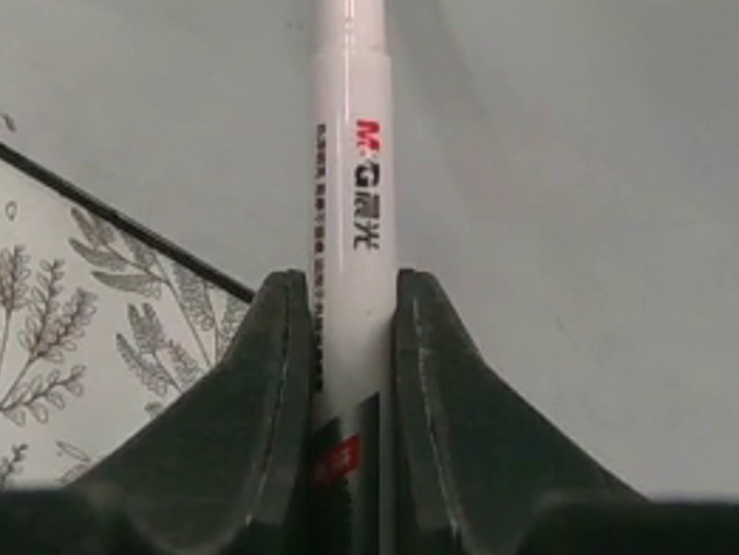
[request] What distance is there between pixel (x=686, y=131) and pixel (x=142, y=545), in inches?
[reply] 5.2
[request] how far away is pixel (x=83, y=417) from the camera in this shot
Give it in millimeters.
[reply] 272
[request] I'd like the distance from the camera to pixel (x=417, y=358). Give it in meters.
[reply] 0.108
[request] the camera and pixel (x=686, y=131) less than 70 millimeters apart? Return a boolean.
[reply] False
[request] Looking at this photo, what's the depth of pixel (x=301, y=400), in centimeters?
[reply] 9.7
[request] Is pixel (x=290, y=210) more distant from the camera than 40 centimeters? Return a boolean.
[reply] False
